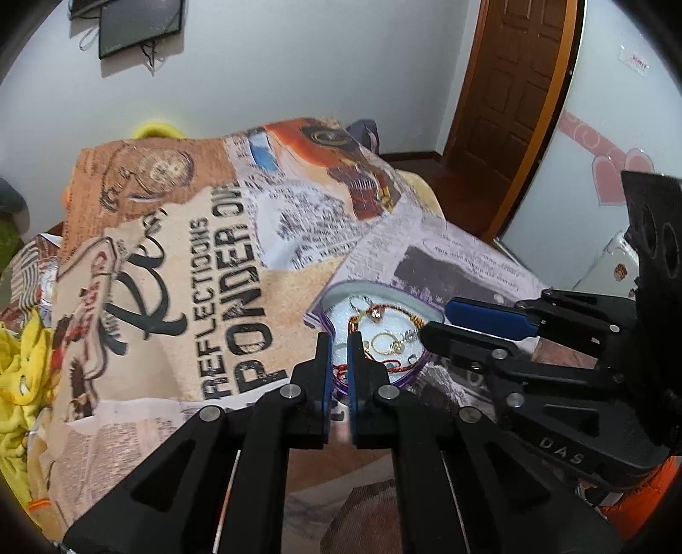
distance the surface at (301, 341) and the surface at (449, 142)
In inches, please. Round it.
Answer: About 88 in
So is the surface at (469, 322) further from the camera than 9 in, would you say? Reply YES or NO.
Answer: NO
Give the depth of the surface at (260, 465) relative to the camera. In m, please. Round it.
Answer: About 0.05 m
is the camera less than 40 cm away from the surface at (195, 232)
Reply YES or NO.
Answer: YES
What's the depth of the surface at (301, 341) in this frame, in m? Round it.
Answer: About 0.22 m
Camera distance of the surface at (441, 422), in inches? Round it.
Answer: About 3 in
